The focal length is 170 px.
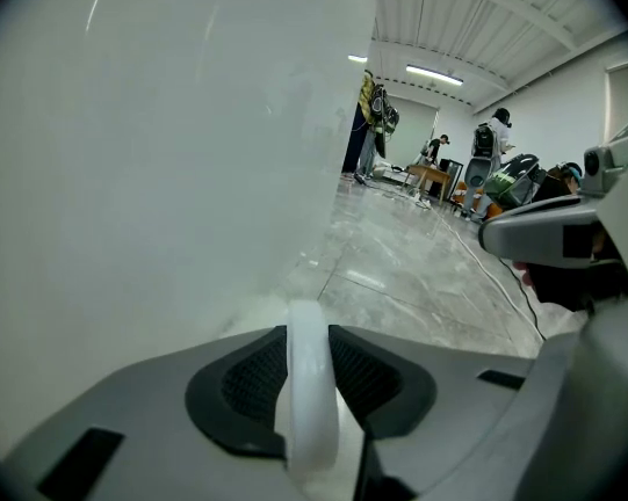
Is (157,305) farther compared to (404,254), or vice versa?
(404,254)

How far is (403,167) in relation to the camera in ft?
13.783

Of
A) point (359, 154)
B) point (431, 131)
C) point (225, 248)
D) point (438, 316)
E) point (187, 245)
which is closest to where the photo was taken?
point (187, 245)

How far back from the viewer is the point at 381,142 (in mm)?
1629

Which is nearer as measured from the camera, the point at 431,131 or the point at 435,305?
the point at 435,305

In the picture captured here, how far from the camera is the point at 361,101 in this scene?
140.4 centimetres

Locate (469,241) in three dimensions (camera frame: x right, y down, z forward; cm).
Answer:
(83.4, -3.9, 76.9)

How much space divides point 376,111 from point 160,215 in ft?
6.962

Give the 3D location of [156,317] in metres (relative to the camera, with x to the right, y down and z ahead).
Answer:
(-0.093, 0.041, 0.079)

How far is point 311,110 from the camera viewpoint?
159 mm

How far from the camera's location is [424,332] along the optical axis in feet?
0.756

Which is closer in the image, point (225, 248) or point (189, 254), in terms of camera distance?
point (189, 254)

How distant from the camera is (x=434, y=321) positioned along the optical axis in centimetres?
25.2

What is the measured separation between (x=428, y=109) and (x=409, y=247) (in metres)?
5.360

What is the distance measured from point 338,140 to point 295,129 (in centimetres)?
17.3

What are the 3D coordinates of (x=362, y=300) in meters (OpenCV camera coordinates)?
(0.077, 0.080, 0.269)

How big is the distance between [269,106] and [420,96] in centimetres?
571.5

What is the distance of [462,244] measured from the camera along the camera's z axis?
2.257 ft

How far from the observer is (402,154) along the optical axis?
408.5cm

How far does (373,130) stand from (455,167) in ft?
10.127

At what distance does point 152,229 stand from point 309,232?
26.0cm

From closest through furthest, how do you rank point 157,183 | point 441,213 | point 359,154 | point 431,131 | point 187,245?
point 157,183 → point 187,245 → point 441,213 → point 359,154 → point 431,131

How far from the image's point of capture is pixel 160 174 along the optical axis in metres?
0.060
